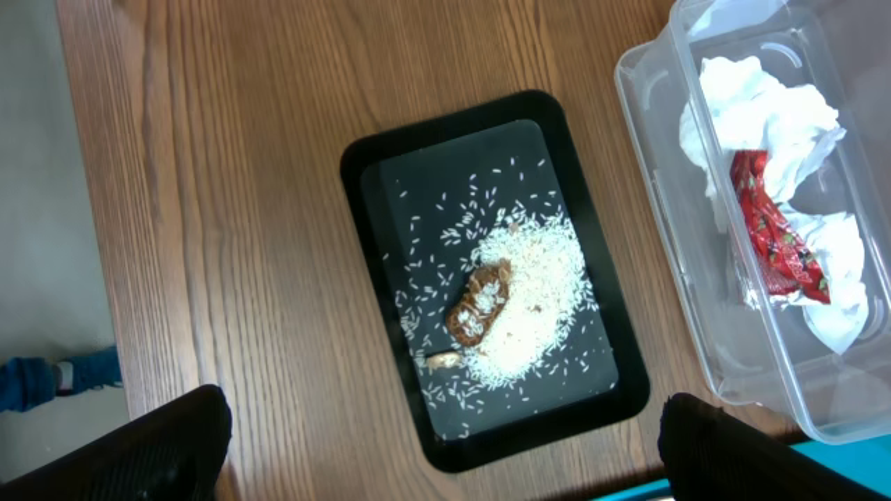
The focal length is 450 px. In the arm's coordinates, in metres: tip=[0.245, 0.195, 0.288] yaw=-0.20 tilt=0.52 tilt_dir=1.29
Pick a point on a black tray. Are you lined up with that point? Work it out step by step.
Black tray: at (415, 162)
Where the gripper would land: (430, 313)
Gap right in the picture ≈ -0.014 m
Gap up in the picture ≈ 0.132 m
Picture right, in the arm's axes = (cos(yaw), sin(yaw)) = (cos(-0.20), sin(-0.20)) = (0.980, -0.199)
Picture up, in the arm's axes = (-sin(yaw), cos(yaw)) = (0.199, 0.980)
Move = gap right × picture right + gap up × picture up = -0.014 × (0.980, -0.199) + 0.132 × (0.199, 0.980) = (0.013, 0.132) m
Target = tip + move = (0.245, 0.195) + (0.013, 0.132) = (0.258, 0.327) m
Distance to move = √(0.013² + 0.132²) = 0.133 m
Lined up (within 0.02 m)? 0.133 ≥ 0.02, so no
